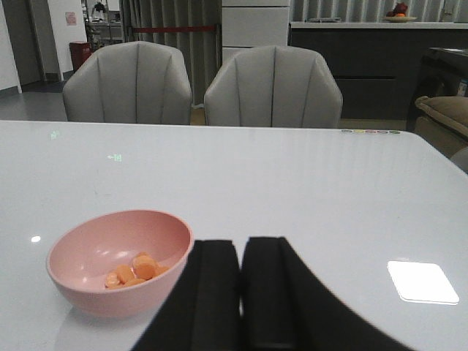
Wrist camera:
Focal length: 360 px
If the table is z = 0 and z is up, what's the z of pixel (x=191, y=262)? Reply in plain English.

Relative to the table, the height of pixel (x=191, y=262) is 19.8 centimeters.

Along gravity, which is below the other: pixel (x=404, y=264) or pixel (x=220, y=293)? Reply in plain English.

The one that's lower is pixel (x=404, y=264).

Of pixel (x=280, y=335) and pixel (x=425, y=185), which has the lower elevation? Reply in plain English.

Of pixel (x=280, y=335) and pixel (x=425, y=185), pixel (x=425, y=185) is lower.

